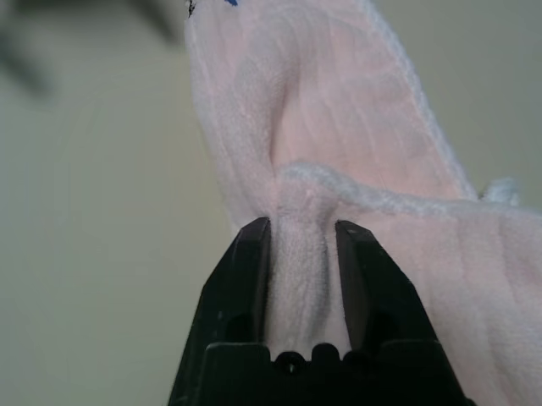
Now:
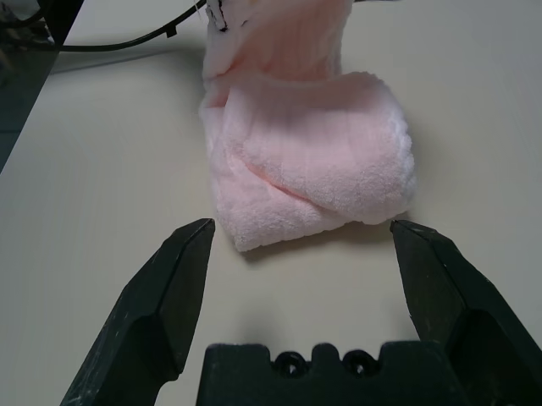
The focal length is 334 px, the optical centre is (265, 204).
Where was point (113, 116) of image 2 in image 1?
out of view
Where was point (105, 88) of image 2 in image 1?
out of view
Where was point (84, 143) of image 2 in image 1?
out of view
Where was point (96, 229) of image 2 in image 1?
out of view
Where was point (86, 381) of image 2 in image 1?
on the gripper
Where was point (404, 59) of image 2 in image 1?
[428, 71]
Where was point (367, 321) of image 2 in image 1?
out of view
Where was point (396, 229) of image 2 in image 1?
on the gripper
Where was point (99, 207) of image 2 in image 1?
out of view
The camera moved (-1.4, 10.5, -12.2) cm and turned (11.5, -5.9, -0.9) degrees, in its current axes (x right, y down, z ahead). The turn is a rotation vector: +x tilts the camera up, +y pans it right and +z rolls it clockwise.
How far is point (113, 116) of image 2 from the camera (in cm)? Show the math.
Match in image 1: out of view, so can't triangulate
Depth ≈ 25.8 cm
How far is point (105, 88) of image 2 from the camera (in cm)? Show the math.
Match in image 1: out of view, so can't triangulate
Depth ≈ 28.3 cm
